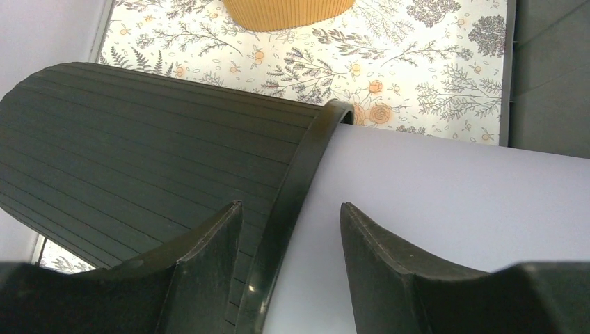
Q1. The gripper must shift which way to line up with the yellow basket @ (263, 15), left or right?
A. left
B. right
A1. A

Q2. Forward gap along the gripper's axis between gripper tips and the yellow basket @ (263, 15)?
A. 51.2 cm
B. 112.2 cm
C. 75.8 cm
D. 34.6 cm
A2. D

